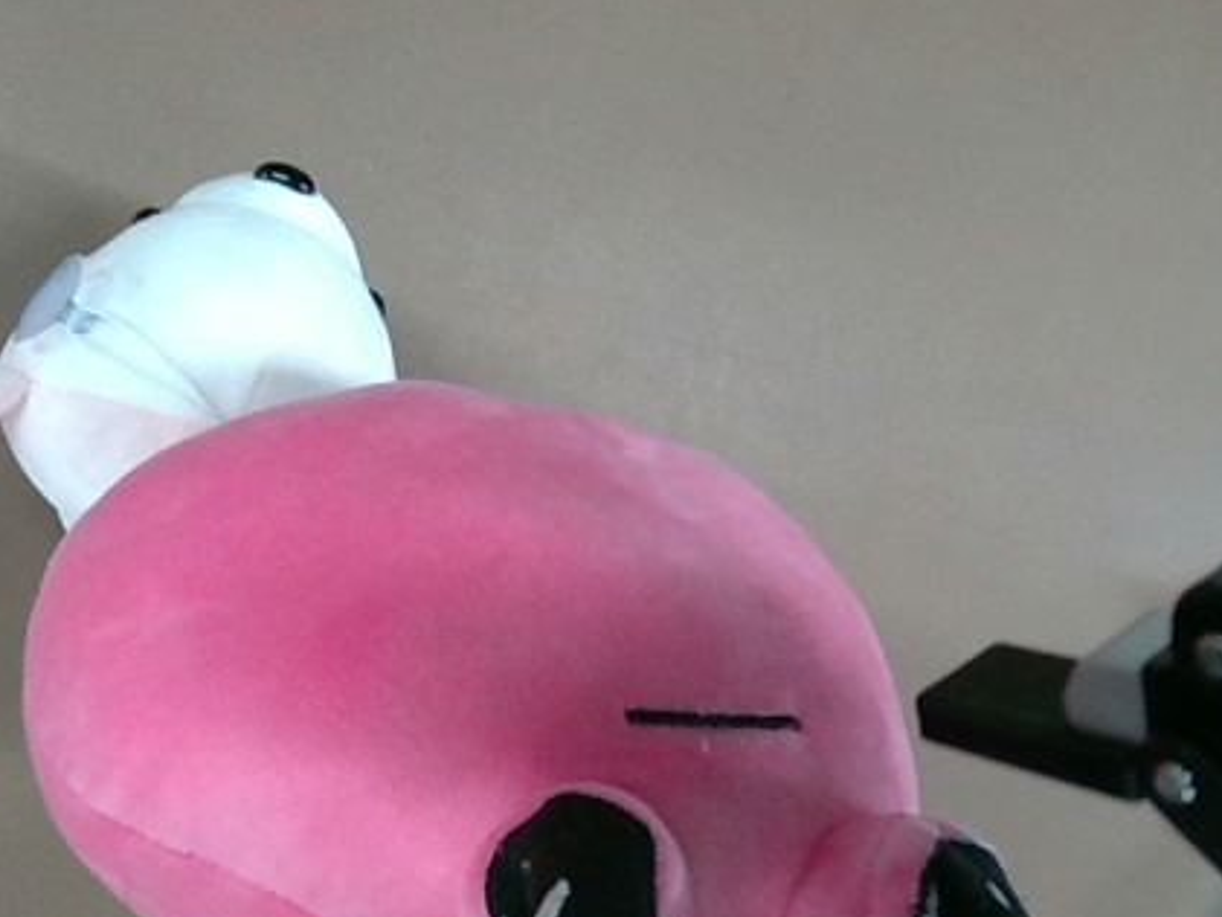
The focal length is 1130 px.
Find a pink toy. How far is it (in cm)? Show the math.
Position in the image: (372, 625)
Edge pixels: (27, 648), (917, 801)
Size in pixels = √((917 - 27)² + (801 - 648)²) = 903 px
Real size ≈ 15.8 cm
Depth = focal length · real size / size in pixels = 1130 · 15.8 / 903 = 19.8 cm
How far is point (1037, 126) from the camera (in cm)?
55.7
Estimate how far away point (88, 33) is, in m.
0.39
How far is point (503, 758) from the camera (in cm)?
18.0
